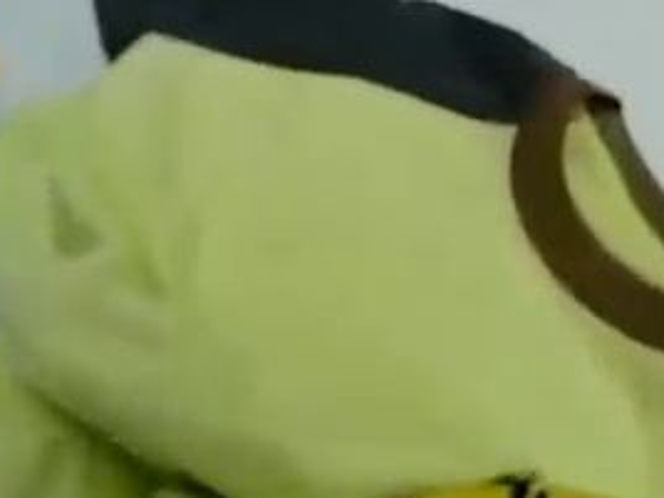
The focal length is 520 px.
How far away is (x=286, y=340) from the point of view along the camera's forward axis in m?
0.134

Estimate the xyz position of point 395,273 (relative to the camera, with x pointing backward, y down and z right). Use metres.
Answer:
(-0.151, 0.007, 0.018)

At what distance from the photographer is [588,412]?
4.84 inches

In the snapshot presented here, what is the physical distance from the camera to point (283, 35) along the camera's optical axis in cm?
24.0

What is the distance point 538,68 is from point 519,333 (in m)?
0.130

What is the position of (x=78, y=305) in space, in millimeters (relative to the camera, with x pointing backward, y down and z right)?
(-124, 14, -67)

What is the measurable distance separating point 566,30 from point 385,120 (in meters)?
0.126

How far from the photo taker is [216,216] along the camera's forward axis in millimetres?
159

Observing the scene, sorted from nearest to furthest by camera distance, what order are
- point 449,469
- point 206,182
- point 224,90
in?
point 449,469
point 206,182
point 224,90

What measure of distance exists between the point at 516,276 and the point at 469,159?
5.2cm

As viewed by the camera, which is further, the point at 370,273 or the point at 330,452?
the point at 370,273

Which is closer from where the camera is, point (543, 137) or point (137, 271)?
point (137, 271)

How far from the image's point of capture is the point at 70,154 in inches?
6.14

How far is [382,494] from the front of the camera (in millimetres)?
105

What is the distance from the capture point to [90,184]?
0.152 metres

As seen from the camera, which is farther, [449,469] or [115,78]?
[115,78]

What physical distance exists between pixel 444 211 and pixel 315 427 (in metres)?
0.084

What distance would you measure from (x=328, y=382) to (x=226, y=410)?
0.088ft

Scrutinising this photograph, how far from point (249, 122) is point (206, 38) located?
3.59 inches

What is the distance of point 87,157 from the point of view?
0.158 m

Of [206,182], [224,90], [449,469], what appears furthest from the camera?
[224,90]

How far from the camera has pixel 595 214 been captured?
0.162 metres

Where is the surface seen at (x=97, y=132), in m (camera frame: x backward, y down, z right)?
(-0.165, -0.037, -0.083)
